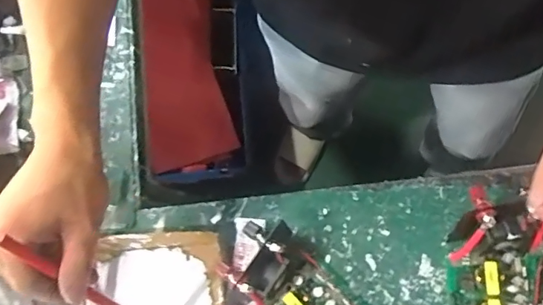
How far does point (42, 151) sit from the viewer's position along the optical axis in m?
0.39

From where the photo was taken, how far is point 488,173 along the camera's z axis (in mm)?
556

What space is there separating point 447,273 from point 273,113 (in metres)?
0.71

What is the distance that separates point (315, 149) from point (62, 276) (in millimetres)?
972

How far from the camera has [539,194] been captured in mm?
375

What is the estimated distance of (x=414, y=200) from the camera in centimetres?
55.8

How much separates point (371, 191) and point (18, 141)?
44.0 cm

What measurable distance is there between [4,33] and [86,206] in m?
0.37

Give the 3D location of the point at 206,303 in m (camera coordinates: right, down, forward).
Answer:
(-0.072, 0.173, 0.565)

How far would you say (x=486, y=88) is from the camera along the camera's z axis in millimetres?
527

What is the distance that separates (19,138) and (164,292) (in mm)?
266

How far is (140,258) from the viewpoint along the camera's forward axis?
58.8 centimetres

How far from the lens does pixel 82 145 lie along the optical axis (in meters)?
0.39

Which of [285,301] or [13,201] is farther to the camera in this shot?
[285,301]

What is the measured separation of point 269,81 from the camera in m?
1.15

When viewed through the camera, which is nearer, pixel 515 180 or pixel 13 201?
pixel 13 201

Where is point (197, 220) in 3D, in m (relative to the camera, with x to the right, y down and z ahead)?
(-0.086, 0.081, 0.589)

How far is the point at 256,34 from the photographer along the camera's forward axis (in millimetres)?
1117

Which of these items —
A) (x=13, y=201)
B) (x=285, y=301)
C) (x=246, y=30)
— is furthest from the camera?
(x=246, y=30)

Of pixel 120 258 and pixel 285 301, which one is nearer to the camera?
pixel 285 301

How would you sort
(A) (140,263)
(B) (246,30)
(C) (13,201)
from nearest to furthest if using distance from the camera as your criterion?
1. (C) (13,201)
2. (A) (140,263)
3. (B) (246,30)

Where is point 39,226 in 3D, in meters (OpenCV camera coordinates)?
(-0.167, 0.054, 0.369)

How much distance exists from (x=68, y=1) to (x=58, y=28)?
0.070ft
